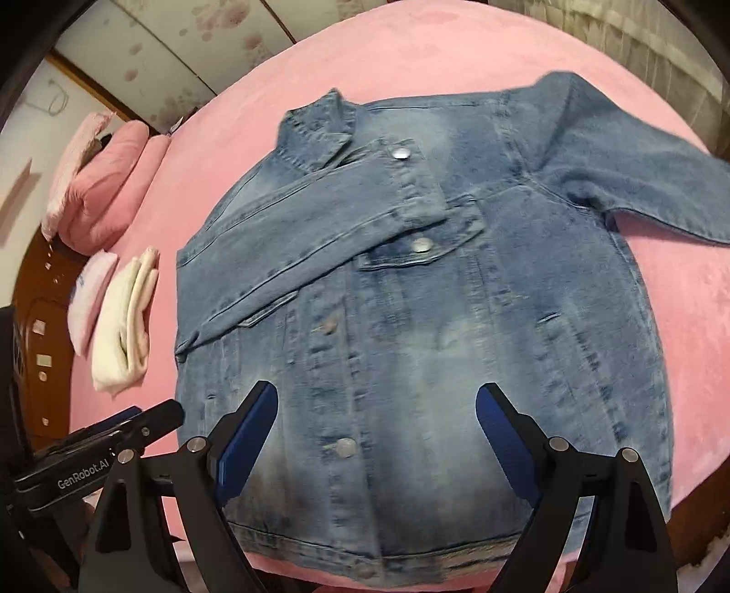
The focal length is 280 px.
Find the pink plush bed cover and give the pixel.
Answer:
(456, 68)

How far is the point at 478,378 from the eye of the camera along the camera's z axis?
22.7cm

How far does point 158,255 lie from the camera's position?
1.917 ft
